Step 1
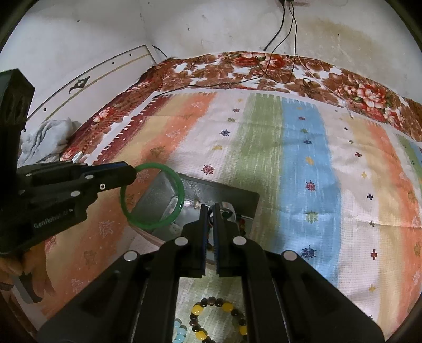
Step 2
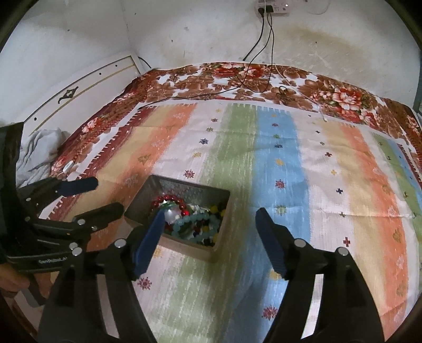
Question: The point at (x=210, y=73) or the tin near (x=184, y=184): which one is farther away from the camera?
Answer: point at (x=210, y=73)

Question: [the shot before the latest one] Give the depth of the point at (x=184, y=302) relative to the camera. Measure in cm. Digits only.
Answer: 15.6

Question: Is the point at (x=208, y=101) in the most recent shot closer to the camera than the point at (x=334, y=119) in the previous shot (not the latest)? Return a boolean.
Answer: False

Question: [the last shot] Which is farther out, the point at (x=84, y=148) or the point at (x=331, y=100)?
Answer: point at (x=331, y=100)

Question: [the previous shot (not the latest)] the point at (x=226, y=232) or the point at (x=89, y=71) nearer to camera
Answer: point at (x=226, y=232)

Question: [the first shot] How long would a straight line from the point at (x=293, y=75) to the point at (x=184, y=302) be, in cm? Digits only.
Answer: 81.9

